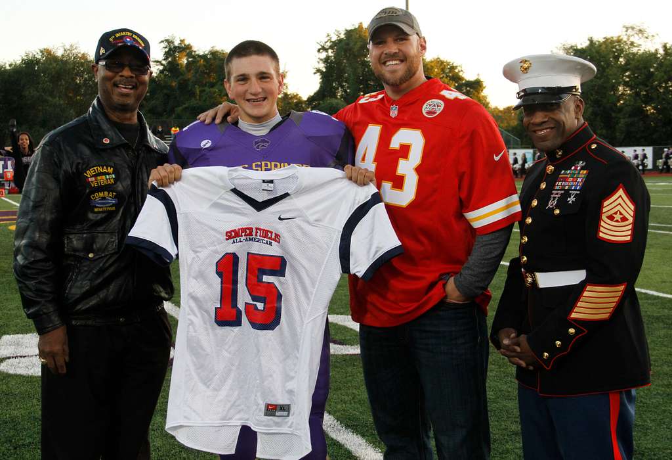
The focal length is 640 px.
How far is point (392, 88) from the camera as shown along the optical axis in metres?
2.97

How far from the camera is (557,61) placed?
8.52 ft

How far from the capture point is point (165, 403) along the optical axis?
4.44 metres

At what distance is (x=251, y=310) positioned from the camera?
8.96ft

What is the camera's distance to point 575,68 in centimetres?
265

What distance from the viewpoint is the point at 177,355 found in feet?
8.78

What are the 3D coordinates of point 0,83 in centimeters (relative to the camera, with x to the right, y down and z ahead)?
(-3200, -1395, 6081)

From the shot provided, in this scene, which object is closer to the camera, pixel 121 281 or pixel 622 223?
pixel 622 223

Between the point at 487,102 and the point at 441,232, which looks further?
the point at 487,102

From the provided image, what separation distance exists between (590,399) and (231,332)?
1.46 m

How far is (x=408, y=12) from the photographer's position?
9.70 feet

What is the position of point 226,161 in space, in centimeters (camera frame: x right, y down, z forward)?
(-50, -31, 287)

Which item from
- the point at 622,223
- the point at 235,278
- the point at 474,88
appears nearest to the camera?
the point at 622,223

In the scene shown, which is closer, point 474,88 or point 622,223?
point 622,223

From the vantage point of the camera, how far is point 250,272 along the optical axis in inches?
108

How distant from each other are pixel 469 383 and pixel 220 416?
1.08 metres

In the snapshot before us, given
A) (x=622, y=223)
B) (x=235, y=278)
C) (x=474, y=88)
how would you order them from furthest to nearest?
1. (x=474, y=88)
2. (x=235, y=278)
3. (x=622, y=223)

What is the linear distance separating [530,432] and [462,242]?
2.76 ft

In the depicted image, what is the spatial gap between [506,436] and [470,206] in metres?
1.81

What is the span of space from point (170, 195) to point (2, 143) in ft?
206

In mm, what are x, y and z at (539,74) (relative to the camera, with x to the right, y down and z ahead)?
(840, -640, 2625)

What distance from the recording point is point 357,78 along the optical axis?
202 ft

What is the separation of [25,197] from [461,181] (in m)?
1.91
